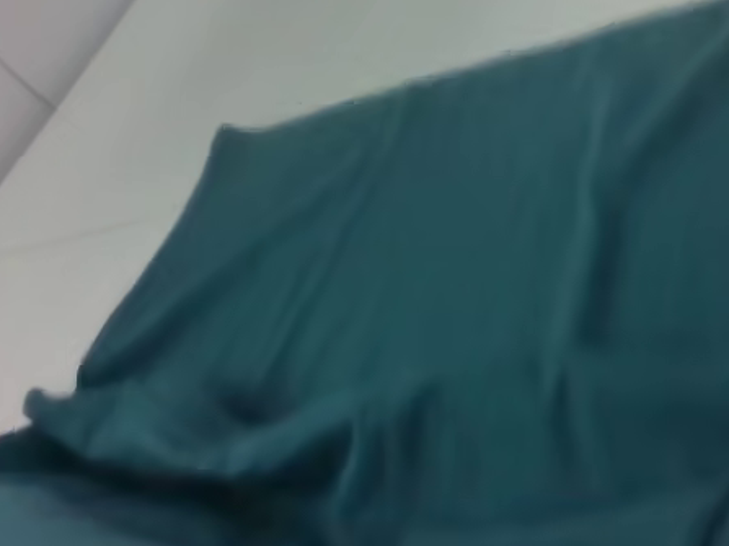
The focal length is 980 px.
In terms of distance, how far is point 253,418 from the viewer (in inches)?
19.23

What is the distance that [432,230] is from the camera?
1.648ft

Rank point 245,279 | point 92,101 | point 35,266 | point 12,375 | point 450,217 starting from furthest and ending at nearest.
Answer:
1. point 92,101
2. point 35,266
3. point 12,375
4. point 245,279
5. point 450,217

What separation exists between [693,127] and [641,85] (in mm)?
53

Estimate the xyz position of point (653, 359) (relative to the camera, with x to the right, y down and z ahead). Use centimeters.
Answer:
(10.6, 3.2, 36.2)

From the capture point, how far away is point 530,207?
1.524 feet

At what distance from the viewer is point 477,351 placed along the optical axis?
423mm

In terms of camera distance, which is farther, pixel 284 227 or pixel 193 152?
pixel 193 152

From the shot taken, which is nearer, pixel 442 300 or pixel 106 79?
pixel 442 300

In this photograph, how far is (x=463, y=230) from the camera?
19.16 inches

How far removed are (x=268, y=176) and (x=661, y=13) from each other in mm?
276

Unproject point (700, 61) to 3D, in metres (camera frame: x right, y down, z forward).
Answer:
(0.154, -0.098, 0.446)

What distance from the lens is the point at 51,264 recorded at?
0.806m

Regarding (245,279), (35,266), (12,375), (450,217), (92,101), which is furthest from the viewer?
(92,101)

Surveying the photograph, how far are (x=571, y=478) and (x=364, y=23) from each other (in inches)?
18.05

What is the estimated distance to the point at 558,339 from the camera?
39.4cm

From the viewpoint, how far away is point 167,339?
59.5 centimetres

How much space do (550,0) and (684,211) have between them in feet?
0.737

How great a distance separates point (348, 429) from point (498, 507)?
0.088 meters

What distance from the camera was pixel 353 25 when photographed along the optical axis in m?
0.736

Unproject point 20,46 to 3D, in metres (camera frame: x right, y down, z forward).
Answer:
(-0.361, -0.239, 1.061)

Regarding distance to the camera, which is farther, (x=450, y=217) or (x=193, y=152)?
(x=193, y=152)

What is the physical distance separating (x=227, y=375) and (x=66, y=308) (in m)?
0.252
